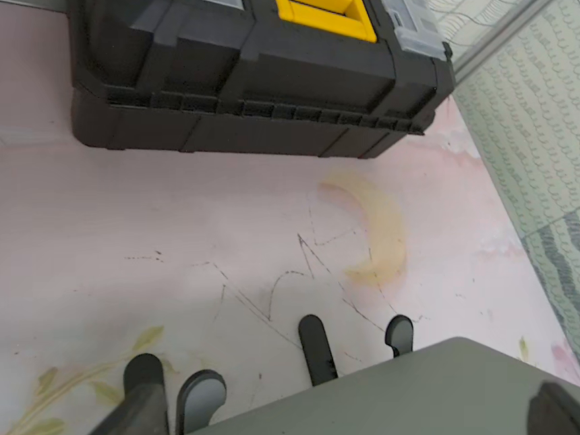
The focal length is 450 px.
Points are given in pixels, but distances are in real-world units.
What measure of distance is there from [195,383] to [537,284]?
2.093 ft

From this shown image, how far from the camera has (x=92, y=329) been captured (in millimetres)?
405

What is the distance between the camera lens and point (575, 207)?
73.5 cm

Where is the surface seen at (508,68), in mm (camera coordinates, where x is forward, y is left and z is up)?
(813, -429, 273)

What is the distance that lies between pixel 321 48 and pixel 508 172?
0.588 meters

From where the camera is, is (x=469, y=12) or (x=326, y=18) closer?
(x=326, y=18)

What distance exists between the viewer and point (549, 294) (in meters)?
0.794

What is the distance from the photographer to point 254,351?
46.0cm

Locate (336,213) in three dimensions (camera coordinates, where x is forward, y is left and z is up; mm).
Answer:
(577, -61, 8)

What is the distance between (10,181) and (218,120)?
0.178 meters

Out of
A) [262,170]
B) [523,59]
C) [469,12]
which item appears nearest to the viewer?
[262,170]

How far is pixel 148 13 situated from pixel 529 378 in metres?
0.390

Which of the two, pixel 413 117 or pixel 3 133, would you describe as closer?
pixel 3 133

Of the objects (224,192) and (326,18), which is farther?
(224,192)

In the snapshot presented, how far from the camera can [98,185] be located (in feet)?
1.482

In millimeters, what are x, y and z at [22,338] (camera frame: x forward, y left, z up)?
(381, 194, -80)

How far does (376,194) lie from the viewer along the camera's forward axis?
2.055 feet

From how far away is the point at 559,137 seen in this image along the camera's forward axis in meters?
0.744

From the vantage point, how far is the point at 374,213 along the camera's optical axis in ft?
2.001

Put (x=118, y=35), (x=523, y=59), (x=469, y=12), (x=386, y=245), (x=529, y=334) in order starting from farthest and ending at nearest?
(x=523, y=59) → (x=469, y=12) → (x=529, y=334) → (x=386, y=245) → (x=118, y=35)

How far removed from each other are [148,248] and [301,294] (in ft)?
0.538

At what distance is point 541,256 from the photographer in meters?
0.800

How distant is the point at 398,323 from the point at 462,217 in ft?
1.234
